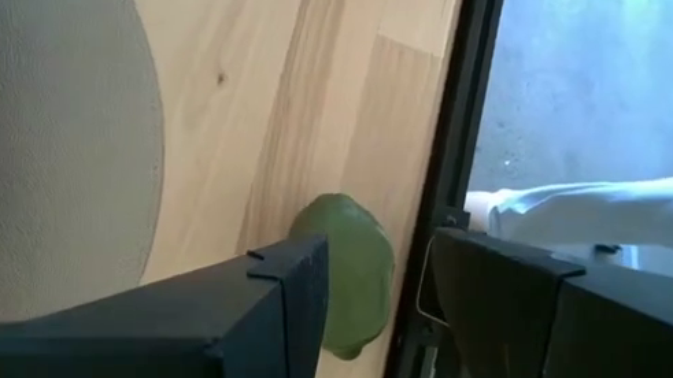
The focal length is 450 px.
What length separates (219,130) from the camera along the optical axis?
23.3 centimetres

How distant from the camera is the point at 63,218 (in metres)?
0.20

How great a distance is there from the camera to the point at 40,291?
0.649 ft

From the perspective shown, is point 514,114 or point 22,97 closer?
point 22,97

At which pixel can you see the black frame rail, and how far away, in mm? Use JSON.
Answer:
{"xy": [463, 118], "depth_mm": 283}

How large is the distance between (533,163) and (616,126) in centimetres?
37.1

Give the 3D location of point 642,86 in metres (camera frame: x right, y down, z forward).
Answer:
(1.005, -0.336, 1.435)

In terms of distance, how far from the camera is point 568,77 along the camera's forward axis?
1.32 metres

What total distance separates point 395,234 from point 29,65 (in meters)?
0.21

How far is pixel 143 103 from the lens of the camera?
8.61 inches

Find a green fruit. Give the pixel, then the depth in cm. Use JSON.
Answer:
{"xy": [347, 274], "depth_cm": 21.2}

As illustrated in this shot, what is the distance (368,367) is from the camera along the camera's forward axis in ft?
0.84

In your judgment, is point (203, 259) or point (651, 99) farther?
point (651, 99)

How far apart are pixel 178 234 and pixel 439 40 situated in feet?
0.66

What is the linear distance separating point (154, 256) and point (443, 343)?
0.15 meters

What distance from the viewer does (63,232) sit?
203mm

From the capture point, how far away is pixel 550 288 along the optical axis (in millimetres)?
65

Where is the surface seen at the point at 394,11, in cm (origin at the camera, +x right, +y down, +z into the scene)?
(3.6, -11.2, 27.7)

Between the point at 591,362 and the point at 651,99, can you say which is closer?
the point at 591,362
